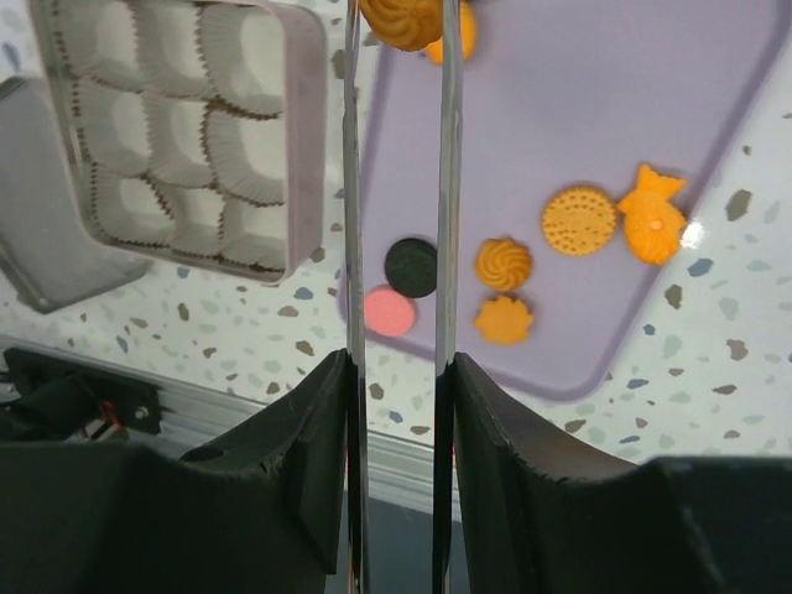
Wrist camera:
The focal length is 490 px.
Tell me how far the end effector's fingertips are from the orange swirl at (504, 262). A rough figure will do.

217 mm from the fingertips.

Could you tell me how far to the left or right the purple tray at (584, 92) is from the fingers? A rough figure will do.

111 mm to the right.

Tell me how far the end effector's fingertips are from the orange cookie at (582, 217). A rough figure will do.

About 222 mm.

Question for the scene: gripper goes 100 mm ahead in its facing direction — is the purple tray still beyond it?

yes

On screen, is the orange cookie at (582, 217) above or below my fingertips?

The orange cookie at (582, 217) appears above the fingertips in the camera image.

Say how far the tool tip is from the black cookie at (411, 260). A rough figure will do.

I estimate 225 mm.

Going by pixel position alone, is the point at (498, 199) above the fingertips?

Yes.

